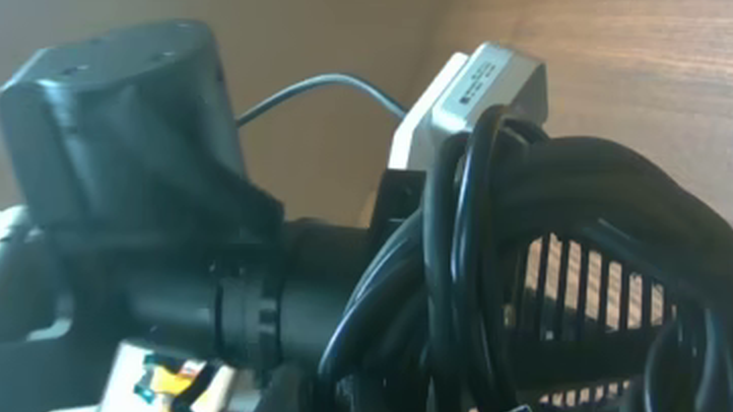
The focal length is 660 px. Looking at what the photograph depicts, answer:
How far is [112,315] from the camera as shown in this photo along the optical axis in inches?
9.03

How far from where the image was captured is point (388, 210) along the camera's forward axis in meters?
0.189

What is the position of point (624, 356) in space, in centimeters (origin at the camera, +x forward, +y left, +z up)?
(14.6, -5.5, -3.2)

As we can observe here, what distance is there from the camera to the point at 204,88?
0.199 m

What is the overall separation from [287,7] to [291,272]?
0.686 m

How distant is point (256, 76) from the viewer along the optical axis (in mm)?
853

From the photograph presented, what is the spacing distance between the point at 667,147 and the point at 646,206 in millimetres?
313

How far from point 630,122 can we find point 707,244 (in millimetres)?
341

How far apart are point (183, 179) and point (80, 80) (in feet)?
0.140

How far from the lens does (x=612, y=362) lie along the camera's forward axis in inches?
5.75

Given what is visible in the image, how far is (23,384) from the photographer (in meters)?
0.219

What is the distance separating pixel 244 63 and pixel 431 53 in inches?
9.63

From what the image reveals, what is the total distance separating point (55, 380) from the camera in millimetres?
222

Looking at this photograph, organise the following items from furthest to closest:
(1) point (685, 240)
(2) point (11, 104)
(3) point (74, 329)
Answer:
(3) point (74, 329) → (2) point (11, 104) → (1) point (685, 240)

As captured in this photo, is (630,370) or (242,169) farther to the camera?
(242,169)

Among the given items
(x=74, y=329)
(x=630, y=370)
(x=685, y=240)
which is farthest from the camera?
(x=74, y=329)

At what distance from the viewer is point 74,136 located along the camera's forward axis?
0.193 meters

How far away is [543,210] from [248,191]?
130 mm

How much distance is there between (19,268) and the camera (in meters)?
0.222

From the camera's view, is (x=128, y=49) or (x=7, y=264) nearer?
(x=128, y=49)

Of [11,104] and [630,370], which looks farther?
[11,104]

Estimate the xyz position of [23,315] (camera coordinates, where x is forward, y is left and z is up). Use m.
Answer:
(0.217, 0.115, -0.037)

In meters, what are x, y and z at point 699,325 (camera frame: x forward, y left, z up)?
(0.124, -0.060, -0.021)
